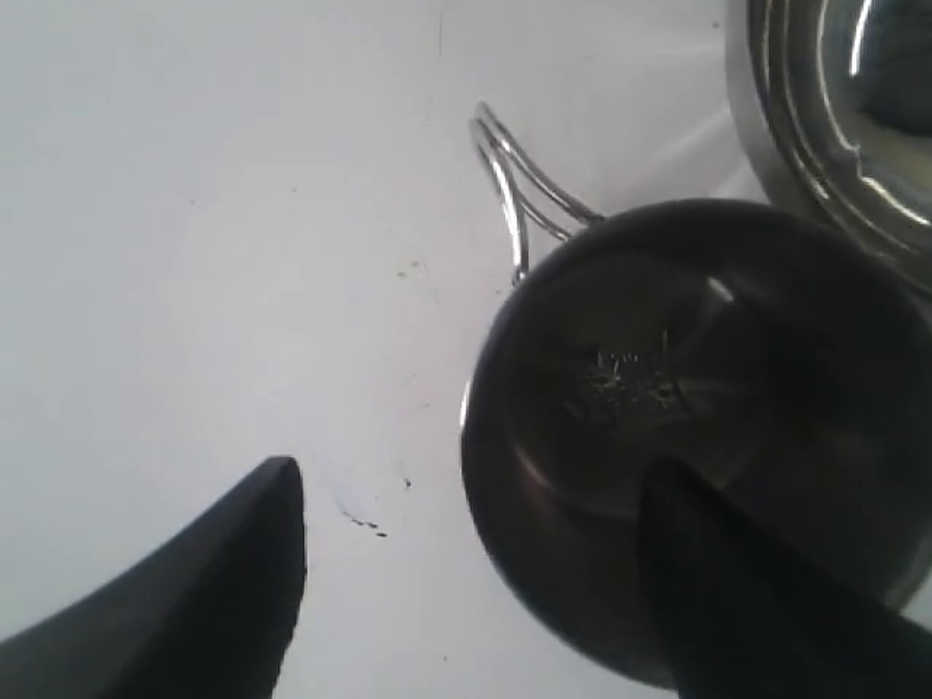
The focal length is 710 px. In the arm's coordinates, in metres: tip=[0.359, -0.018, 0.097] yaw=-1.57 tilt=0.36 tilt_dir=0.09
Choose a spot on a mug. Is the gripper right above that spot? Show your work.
Mug: pixel (656, 423)
Where the gripper would land: (478, 424)
Error right in the picture ≈ 0.048 m
Error up in the picture ≈ 0.003 m
Picture right, in the arm's axes = (cos(yaw), sin(yaw)) = (cos(-1.57), sin(-1.57)) = (0.001, -1.000)
Picture up, in the arm's axes = (-sin(yaw), cos(yaw)) = (1.000, 0.001)
Move = error right × picture right + error up × picture up = 0.048 × (0.001, -1.000) + 0.003 × (1.000, 0.001) = (0.003, -0.048) m
New position = tip + move = (0.359, -0.018) + (0.003, -0.048) = (0.362, -0.066) m
Distance to move = √(0.003² + (-0.048)²) = 0.048 m
Lined up (within 0.02 m)? 0.048 ≥ 0.02, so no
